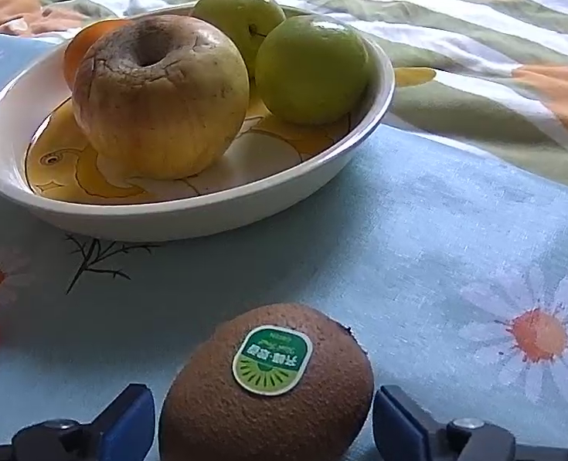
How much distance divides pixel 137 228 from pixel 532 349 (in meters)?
0.144

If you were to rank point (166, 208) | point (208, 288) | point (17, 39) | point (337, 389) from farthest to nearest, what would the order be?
point (17, 39) > point (208, 288) > point (166, 208) > point (337, 389)

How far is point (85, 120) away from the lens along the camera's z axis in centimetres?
21.5

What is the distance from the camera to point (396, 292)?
203mm

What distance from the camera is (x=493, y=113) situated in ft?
1.917

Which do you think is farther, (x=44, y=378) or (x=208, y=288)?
(x=208, y=288)

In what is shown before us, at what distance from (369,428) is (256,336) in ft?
0.182

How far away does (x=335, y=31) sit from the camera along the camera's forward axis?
0.825 feet

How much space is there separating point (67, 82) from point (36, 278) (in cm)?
11.9

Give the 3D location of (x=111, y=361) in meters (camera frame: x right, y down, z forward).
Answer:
(-0.059, 0.044, 0.187)

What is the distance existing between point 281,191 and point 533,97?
0.535 meters

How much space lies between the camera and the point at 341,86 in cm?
24.7

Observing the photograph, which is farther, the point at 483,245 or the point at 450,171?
the point at 450,171

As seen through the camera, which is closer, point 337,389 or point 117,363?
point 337,389

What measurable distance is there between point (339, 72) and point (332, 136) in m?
0.030

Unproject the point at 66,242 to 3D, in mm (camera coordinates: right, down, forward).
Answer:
(-91, 4, 231)

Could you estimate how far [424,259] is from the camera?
214 millimetres

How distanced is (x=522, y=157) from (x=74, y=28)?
2.480ft

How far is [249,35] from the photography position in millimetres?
283

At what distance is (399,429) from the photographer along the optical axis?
4.41 inches

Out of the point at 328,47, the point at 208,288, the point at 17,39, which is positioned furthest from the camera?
the point at 17,39

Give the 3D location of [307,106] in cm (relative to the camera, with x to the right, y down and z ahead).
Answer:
(1.0, -5.5, 25.1)

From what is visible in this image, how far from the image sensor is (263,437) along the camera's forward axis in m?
0.116
